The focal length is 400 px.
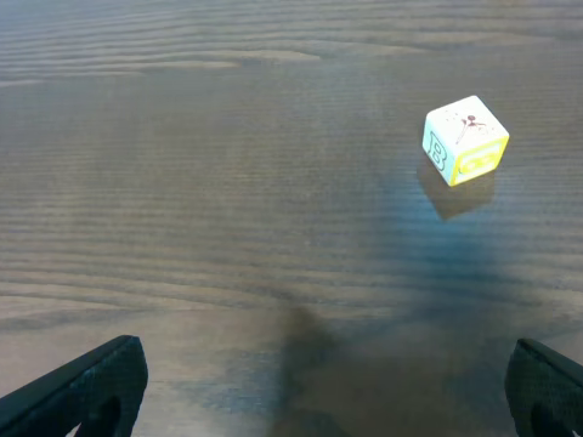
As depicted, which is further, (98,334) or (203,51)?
(203,51)

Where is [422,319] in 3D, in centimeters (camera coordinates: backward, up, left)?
(-17.9, -4.7, -6.1)

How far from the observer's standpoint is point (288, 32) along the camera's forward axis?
0.996ft

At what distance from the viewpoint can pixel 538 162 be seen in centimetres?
20.7

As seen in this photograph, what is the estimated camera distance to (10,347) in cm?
21.4

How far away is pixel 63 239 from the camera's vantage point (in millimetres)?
243

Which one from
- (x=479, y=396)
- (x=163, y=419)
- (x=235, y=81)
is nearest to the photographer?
(x=479, y=396)

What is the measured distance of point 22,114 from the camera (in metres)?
0.31

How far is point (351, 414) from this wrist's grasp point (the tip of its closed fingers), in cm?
8.8

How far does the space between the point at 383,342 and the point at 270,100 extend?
0.572ft

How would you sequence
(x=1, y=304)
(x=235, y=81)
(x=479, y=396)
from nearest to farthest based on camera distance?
1. (x=479, y=396)
2. (x=1, y=304)
3. (x=235, y=81)

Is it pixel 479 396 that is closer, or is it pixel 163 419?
pixel 479 396

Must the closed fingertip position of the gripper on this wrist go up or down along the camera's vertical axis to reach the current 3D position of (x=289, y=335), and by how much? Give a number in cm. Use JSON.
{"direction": "down", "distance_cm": 2.2}

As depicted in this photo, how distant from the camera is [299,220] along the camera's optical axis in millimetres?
218

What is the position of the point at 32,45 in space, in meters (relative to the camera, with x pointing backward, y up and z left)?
(-0.357, 0.150, 0.223)

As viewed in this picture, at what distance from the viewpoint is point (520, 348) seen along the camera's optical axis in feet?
0.28

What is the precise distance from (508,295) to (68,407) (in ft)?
0.57

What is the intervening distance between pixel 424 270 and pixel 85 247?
0.19 meters

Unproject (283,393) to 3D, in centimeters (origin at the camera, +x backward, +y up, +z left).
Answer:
(-17.5, -7.8, 0.3)

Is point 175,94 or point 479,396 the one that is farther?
point 175,94

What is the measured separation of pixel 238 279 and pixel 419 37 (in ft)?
0.69

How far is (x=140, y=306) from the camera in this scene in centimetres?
21.1

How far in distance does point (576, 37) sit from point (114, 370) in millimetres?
318

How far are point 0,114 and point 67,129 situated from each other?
66 millimetres

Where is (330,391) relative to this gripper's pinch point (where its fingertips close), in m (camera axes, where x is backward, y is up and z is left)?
(-0.077, -0.042, -0.011)

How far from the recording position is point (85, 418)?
7.9 centimetres

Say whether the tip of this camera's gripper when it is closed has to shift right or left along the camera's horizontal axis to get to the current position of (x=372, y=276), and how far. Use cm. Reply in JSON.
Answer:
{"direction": "right", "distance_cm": 3.4}
